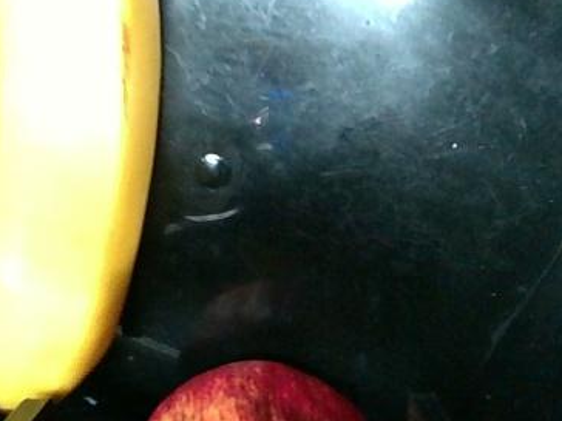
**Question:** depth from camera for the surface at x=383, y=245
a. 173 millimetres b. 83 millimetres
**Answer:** a

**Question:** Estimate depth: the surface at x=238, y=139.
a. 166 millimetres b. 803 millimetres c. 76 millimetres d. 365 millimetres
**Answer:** a

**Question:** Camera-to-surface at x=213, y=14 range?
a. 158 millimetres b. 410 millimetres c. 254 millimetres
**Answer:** a

